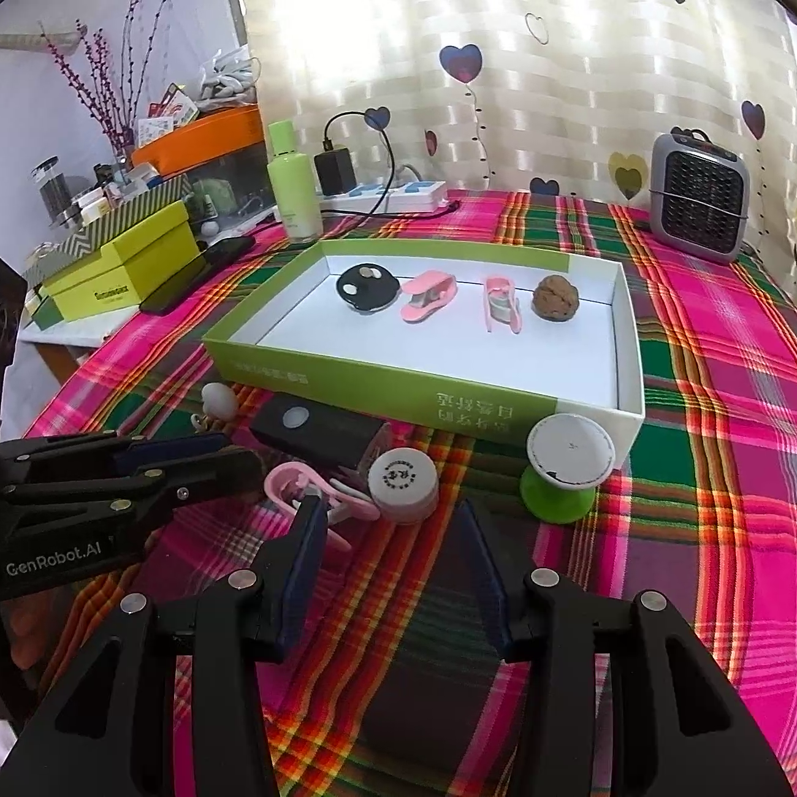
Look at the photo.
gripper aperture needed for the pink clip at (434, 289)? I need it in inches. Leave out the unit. 1.0
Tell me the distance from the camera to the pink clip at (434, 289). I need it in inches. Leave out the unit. 9.5
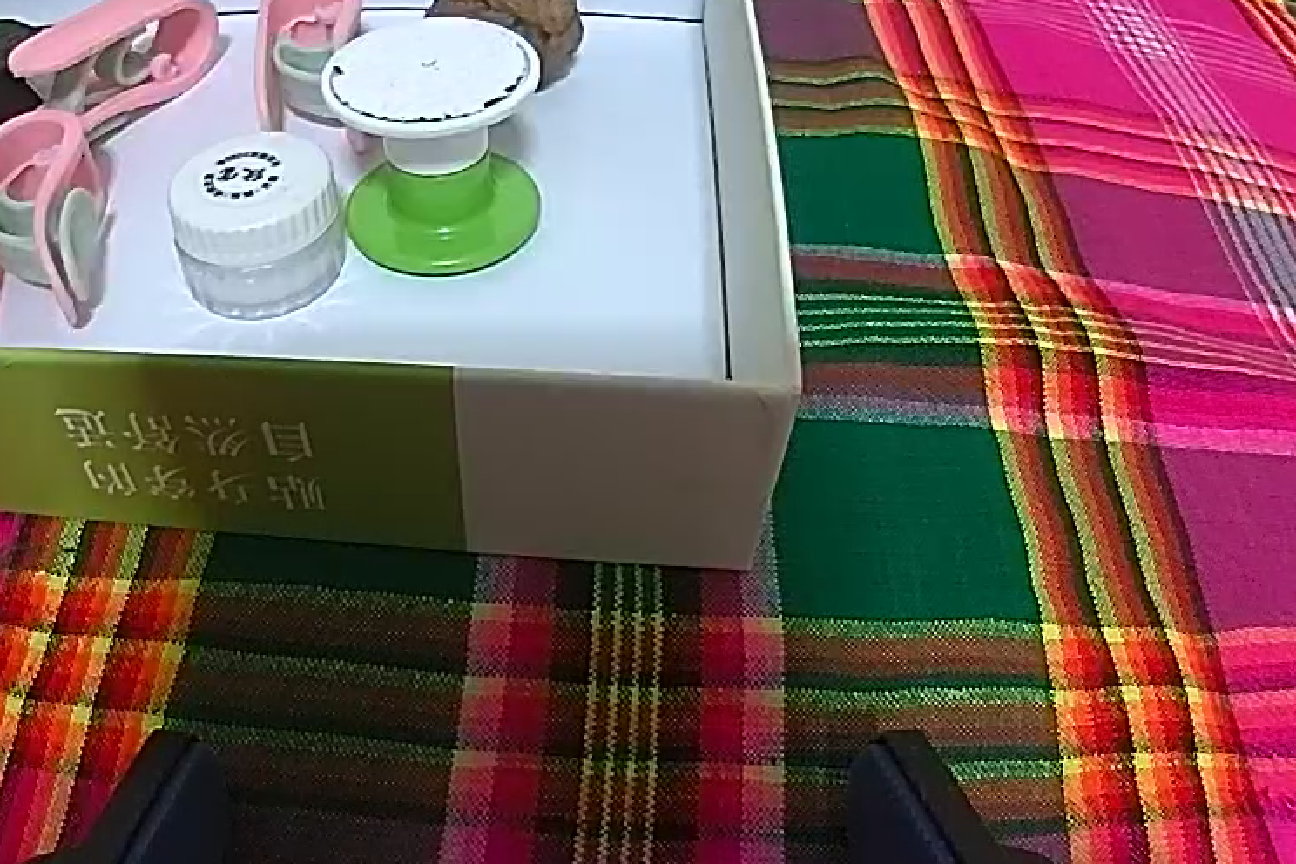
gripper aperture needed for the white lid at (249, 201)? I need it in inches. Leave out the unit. 1.0
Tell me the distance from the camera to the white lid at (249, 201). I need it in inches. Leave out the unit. 6.2
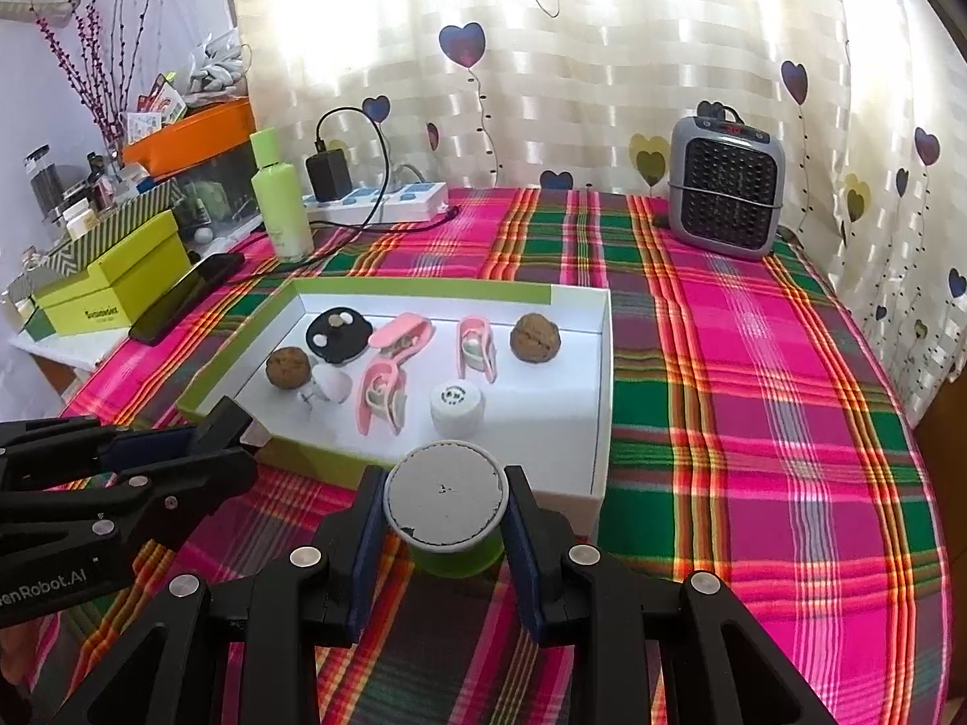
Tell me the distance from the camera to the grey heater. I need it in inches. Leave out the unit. 10.5
